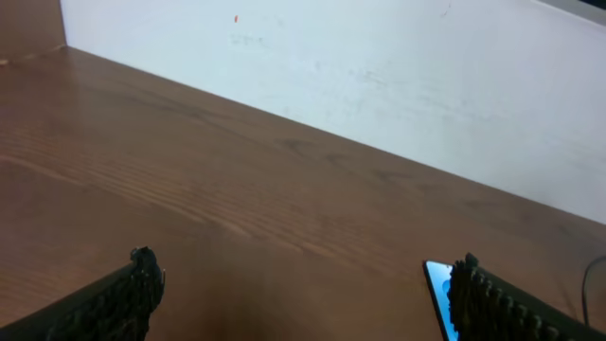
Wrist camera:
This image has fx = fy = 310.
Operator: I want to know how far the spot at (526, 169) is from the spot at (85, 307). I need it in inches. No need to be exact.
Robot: Around 33 in, point to point.
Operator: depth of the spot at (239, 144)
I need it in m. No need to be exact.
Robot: It's about 0.56 m away.
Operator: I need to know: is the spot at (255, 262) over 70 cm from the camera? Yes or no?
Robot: no
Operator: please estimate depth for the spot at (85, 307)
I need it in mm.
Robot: Maybe 67 mm.
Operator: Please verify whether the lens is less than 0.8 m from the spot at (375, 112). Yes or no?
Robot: yes
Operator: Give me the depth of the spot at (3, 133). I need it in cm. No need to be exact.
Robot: Roughly 41 cm from the viewpoint.
